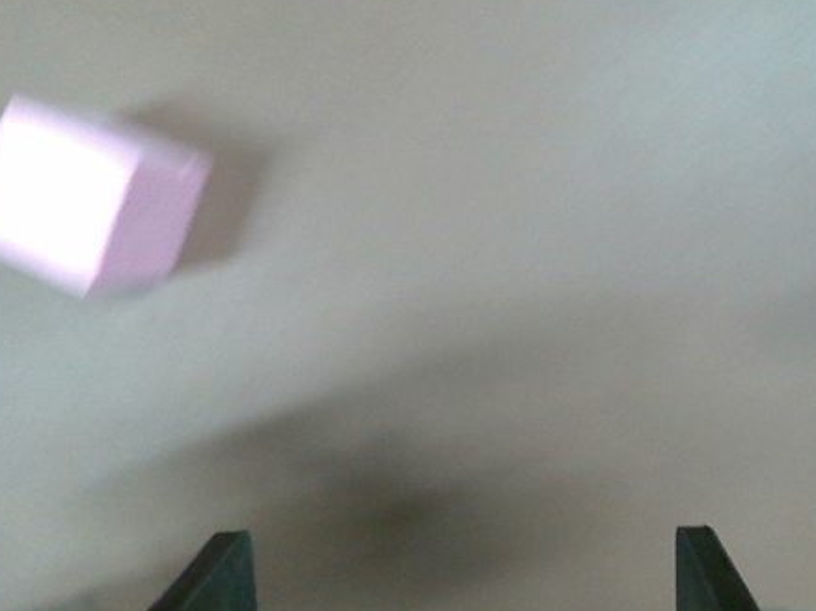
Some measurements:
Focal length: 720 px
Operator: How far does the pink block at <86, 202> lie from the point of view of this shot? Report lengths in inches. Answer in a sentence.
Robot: In this image, the depth of the pink block at <86, 202> is roughly 11.7 in.
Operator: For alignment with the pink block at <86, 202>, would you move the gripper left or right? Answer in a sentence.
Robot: In the photo, the pink block at <86, 202> is found to the left of the gripper.
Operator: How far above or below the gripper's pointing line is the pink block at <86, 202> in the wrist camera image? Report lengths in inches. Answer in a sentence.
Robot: Aligning the fingers with the pink block at <86, 202>, as seen in the wrist camera, takes a vertical move of 2.9 in up.
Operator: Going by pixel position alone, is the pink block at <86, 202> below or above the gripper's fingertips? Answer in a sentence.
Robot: The pink block at <86, 202> appears above the gripper's fingertips in the photo.
